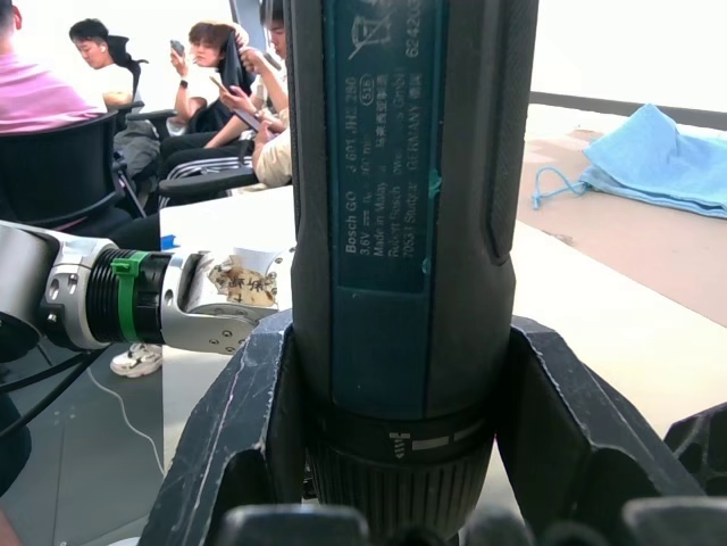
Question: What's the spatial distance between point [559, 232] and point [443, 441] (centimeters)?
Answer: 44.1

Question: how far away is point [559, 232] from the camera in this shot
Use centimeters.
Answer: 46.4

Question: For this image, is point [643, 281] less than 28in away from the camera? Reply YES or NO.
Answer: YES

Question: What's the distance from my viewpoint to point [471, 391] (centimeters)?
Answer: 6.9

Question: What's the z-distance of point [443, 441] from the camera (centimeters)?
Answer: 7.1

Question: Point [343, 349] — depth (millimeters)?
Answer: 67

